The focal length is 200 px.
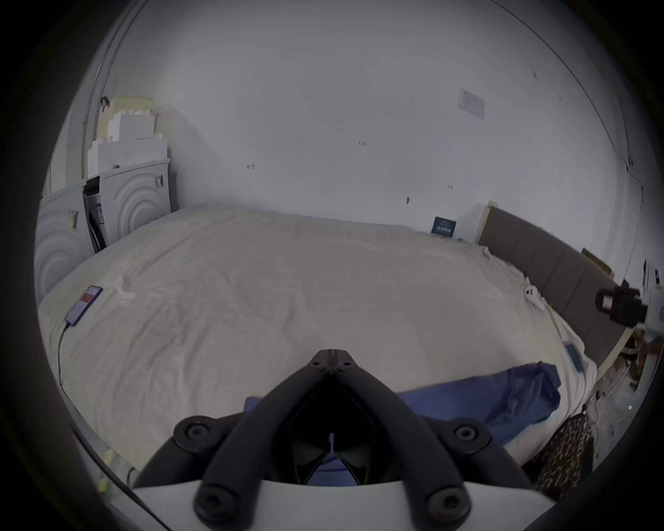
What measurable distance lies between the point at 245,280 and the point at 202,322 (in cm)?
16.6

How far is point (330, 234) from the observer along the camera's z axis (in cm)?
84.6

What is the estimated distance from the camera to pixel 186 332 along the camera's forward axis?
30.0 centimetres

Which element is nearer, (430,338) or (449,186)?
(430,338)

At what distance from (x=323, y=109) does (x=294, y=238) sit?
2.541ft

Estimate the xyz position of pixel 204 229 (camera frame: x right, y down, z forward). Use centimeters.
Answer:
(-55.2, -15.6, 71.8)

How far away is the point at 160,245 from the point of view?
54.8 cm

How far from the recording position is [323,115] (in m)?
0.882

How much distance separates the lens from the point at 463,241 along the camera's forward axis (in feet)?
3.685

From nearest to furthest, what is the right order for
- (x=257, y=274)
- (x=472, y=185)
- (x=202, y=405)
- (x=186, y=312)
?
(x=202, y=405) → (x=186, y=312) → (x=257, y=274) → (x=472, y=185)

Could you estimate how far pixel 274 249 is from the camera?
2.102 feet

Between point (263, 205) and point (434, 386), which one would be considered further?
point (263, 205)

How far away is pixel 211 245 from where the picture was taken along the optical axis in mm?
600

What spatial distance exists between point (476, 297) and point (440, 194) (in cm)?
80.9

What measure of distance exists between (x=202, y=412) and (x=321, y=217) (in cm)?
101.7

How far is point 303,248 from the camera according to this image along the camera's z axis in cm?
67.4

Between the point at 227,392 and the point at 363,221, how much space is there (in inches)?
44.01

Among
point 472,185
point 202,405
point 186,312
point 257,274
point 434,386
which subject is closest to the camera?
point 202,405

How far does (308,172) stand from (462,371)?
3.726 feet

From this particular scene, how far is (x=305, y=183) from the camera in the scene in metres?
1.077

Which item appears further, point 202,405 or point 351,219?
point 351,219

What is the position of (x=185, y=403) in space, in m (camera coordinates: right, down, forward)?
(-0.220, 0.207, 0.190)

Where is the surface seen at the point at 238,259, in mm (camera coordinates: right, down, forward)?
(-285, -19, 548)
